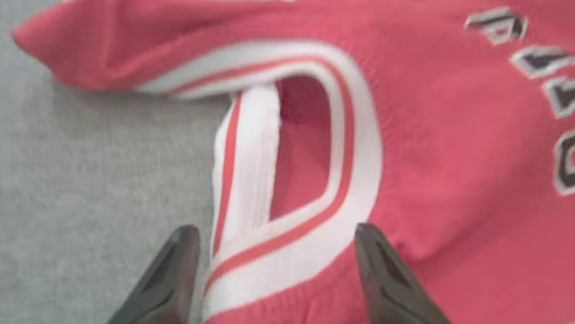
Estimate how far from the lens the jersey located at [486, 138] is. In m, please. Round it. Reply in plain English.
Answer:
The distance from the camera to the jersey located at [486, 138] is 0.13 m.
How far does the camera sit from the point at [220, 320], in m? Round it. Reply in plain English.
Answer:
The point at [220, 320] is at a depth of 0.09 m.
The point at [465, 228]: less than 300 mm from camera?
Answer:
yes
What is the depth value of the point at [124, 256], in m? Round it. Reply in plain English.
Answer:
The camera sees the point at [124, 256] at a depth of 0.11 m.
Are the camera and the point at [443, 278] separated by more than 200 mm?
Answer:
no
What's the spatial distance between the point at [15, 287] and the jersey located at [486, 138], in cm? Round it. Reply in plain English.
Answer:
Measured point to point, the point at [15, 287] and the jersey located at [486, 138] are 15 cm apart.
